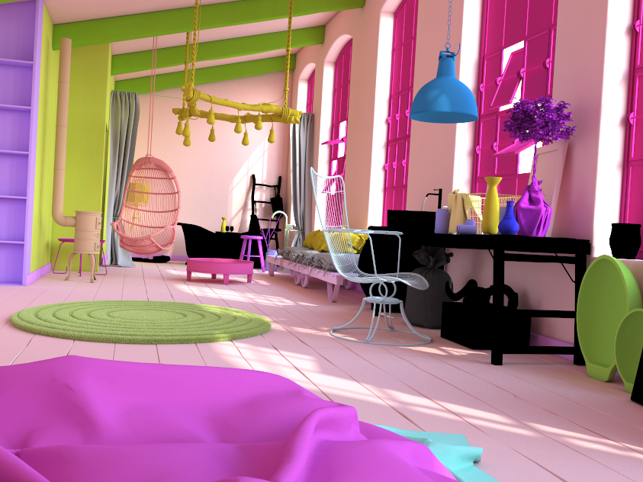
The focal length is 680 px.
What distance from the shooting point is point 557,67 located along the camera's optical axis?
4.92 m

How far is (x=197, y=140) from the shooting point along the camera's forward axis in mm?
12810

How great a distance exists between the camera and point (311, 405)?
1540 millimetres

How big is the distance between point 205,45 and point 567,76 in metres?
7.09

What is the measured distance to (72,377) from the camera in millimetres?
1322

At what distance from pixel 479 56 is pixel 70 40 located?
15.2 ft

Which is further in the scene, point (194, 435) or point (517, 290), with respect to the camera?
point (517, 290)

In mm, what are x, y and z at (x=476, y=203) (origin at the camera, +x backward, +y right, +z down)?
(-5565, 1264, -309)

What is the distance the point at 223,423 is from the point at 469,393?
228 centimetres

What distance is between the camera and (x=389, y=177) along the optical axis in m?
8.60

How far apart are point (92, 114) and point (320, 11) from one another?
342 centimetres

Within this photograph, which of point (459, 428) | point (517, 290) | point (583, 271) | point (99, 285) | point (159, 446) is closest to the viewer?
point (159, 446)

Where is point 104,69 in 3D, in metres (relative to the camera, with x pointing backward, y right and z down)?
(-9.23, -2.98, -2.37)

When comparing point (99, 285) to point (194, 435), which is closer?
point (194, 435)

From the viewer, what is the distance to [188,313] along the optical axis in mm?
5327

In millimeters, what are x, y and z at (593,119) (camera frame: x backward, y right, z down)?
(-4514, 1791, -803)

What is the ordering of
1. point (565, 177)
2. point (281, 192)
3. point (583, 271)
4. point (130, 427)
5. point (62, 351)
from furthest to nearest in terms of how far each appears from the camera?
point (281, 192)
point (565, 177)
point (583, 271)
point (62, 351)
point (130, 427)

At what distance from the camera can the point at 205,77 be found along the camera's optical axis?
41.5 feet

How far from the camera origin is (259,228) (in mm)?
12882

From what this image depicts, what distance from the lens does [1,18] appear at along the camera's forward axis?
279 inches

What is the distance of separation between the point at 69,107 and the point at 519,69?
611 centimetres

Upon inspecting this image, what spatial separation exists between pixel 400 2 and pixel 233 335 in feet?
18.3

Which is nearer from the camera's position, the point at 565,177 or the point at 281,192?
the point at 565,177
